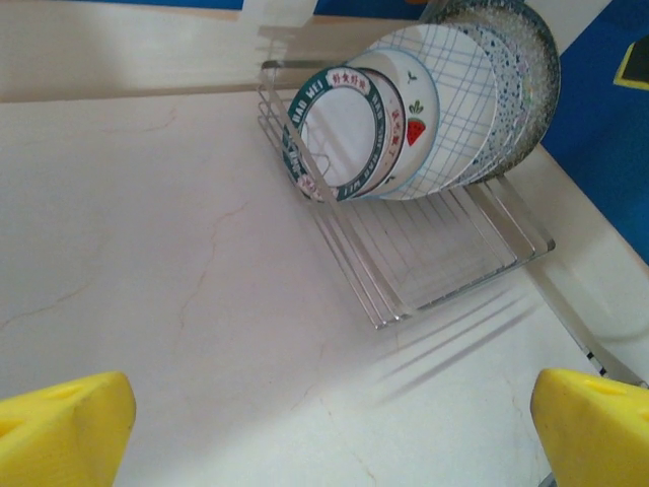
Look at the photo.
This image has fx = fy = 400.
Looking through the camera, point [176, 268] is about 0.46 meters away.
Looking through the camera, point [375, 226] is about 0.61 meters away.
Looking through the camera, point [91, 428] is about 0.08 meters away.
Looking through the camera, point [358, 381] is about 0.47 meters away.
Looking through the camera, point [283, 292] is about 0.50 meters away.
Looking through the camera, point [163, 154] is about 0.54 meters away.
